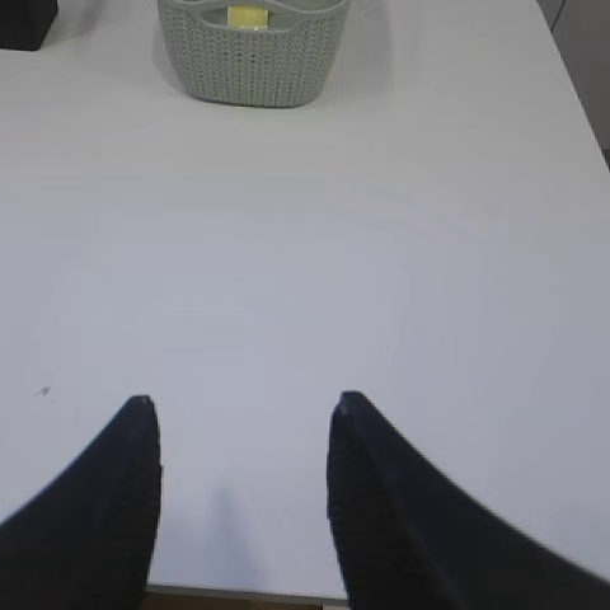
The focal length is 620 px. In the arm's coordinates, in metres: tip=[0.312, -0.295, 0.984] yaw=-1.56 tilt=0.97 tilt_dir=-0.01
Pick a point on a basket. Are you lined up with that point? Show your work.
Basket: pixel (254, 54)
Spot straight below the gripper: (222, 564)
Error right in the image: about 0.025 m
Error up in the image: about 0.355 m
Image right, in the arm's axes = (cos(yaw), sin(yaw)) = (cos(-1.56), sin(-1.56)) = (0.011, -1.000)
Image up, in the arm's axes = (-sin(yaw), cos(yaw)) = (1.000, 0.011)
Move = error right * image right + error up * image up = 0.025 * (0.011, -1.000) + 0.355 * (1.000, 0.011) = (0.355, -0.021) m
Target = tip + move = (0.312, -0.295) + (0.355, -0.021) = (0.667, -0.316) m
Length of the move = sqrt(0.355^2 + (-0.021)^2) = 0.356 m
Lined up (within 0.02 m)? 0.356 >= 0.02, so no
